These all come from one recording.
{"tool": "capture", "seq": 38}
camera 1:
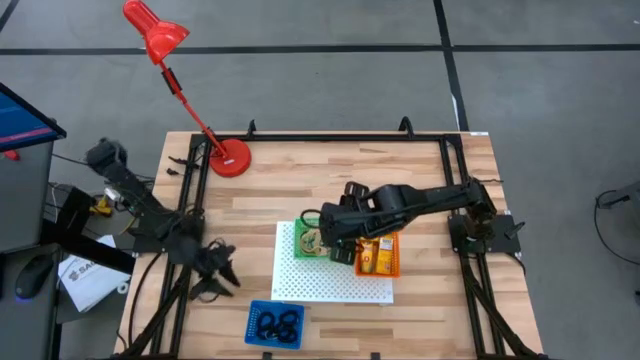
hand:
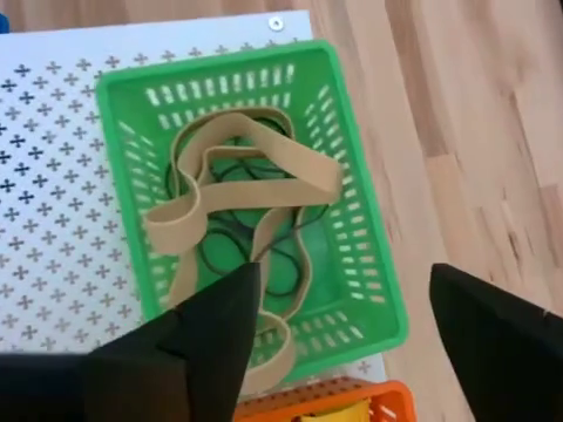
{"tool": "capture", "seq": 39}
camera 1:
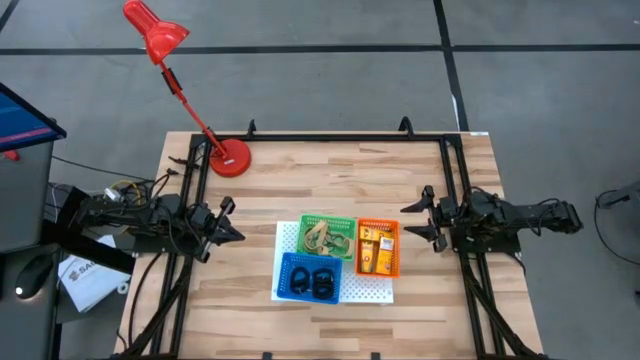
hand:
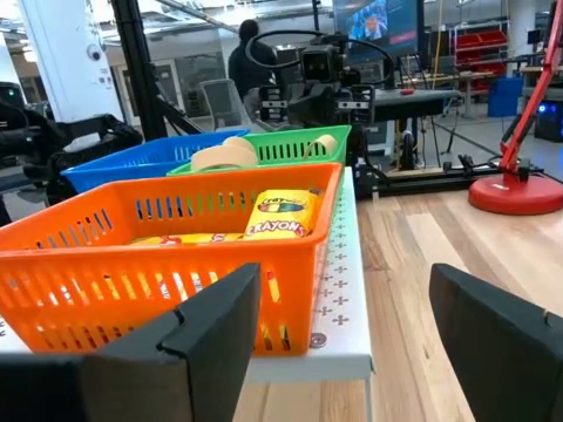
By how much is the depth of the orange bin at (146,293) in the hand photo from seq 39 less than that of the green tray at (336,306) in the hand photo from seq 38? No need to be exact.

81 millimeters

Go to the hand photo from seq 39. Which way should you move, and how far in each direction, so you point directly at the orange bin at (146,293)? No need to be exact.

Left: 74 millimeters / down: 25 millimeters

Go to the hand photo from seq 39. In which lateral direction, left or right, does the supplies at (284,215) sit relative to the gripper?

Left

